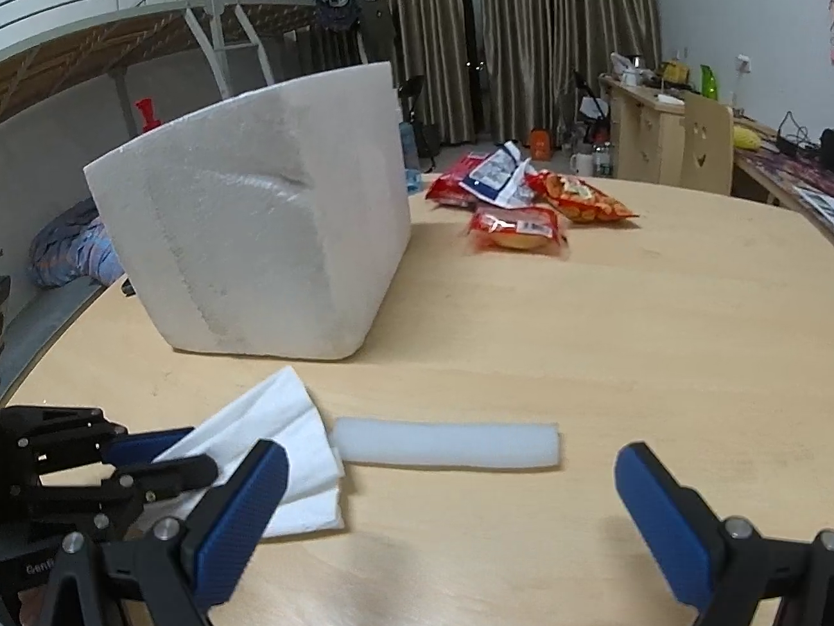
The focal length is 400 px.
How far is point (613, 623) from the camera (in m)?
0.11
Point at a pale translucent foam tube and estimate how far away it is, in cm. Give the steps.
Location: (447, 444)
Endpoints: (445, 470), (447, 423)
Size in pixels = √((447 - 445)² + (470 - 423)²) = 47 px
Physical size ≈ 2.2 cm
Depth = focal length × physical size / size in pixels = 400 × 2.2 / 47 = 18.7 cm
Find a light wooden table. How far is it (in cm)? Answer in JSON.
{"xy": [674, 407], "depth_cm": 18.2}
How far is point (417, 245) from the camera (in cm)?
33.7
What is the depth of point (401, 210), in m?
0.31
